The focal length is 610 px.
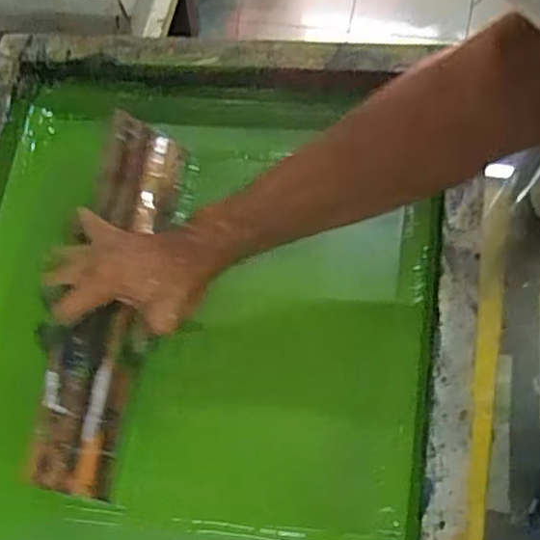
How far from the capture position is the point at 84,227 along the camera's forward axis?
0.492m

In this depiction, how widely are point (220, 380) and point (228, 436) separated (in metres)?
0.052

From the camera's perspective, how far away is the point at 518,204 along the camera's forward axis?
0.640 metres

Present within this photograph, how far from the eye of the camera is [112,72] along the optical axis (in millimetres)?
639

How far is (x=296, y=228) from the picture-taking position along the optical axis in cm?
47.5

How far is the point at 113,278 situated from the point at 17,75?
0.939ft

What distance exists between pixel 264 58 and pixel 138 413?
1.139 ft

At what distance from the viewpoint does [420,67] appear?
0.448 meters

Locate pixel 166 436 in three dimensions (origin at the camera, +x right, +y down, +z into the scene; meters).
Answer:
(-0.085, 0.137, 0.478)

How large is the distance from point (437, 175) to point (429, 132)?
29mm

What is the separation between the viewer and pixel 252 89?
0.631 metres

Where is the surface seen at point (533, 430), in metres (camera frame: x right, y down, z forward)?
(0.342, 0.220, 0.835)

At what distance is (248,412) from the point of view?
502 mm

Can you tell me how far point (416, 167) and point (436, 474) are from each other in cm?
21.2

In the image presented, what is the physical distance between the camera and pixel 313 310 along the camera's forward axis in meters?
0.555

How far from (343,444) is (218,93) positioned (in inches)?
14.06

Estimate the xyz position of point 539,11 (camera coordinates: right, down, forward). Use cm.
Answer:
(12.3, -11.4, 34.8)

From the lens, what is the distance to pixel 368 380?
517mm
